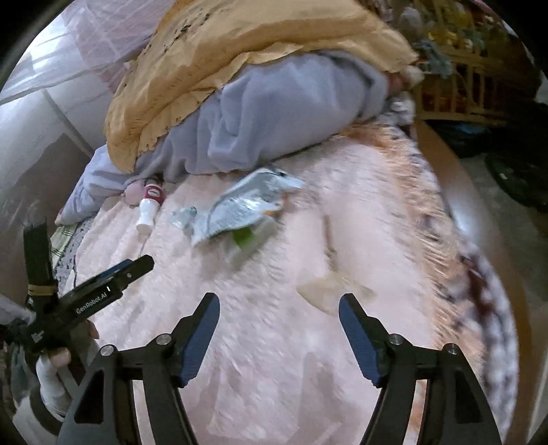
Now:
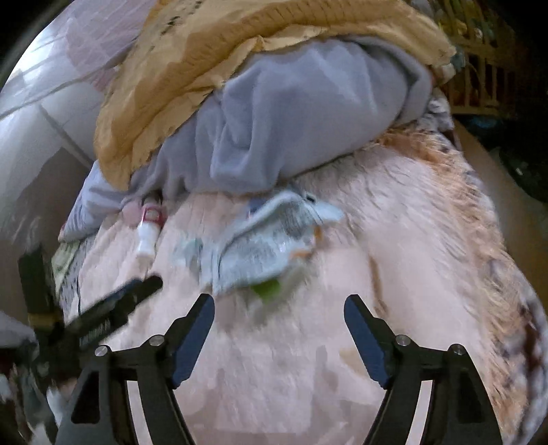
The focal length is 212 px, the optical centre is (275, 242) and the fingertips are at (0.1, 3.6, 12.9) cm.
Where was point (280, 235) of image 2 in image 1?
[256, 198]
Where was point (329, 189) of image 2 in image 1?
[298, 169]
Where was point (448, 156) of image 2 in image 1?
[396, 142]
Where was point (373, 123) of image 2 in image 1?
[335, 119]
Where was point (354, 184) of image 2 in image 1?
[317, 165]
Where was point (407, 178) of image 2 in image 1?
[358, 159]
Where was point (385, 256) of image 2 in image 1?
[336, 215]
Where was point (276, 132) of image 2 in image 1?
[258, 124]
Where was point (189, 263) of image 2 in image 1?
[184, 228]
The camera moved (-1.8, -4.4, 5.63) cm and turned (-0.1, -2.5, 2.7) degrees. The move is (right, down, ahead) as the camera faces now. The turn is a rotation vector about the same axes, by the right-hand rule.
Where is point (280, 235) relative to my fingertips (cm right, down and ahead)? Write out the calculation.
Same point in image 1: (256, 198)
Lens distortion: small
Without the rotation = (256, 198) rotated by (0.1, 2.5, -2.7) degrees = (263, 198)
Parallax in y = 198 - 235 = -37 px
Pixels from centre = 198 - 242 = -44 px
Depth = (focal length * move down - pixels from centre * move ahead) / parallax = (212 * (-4.4) - (-44) * 5.63) / (-37) = (-932.8 - (-247.72)) / (-37) = -685.08 / (-37) = 18.5 cm
Right of the camera = (x - centre x) * depth / focal length = (280 - 275) * 18.5 / 212 = 0.4 cm
Down from the camera = (y - centre y) * depth / focal length = (235 - 242) * 18.5 / 212 = -0.6 cm
Offset = (right, down, depth) - fingertips = (0.4, -0.6, 18.5) - (0.1, 3.6, 12.9) = (0.3, -4.2, 5.6) cm
Between the fingers? no
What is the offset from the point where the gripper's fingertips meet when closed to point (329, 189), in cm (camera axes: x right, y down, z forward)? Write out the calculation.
Same point in image 1: (298, 169)
Lens distortion: too large to triangulate
Depth by eye ≈ 21.2 cm
Right of the camera ≈ 5.6 cm
Down from the camera ≈ -5.6 cm
Offset = (right, down, depth) - fingertips = (5.6, -5.6, 21.2) - (0.1, 3.6, 12.9) = (5.5, -9.2, 8.3) cm
Between the fingers? no
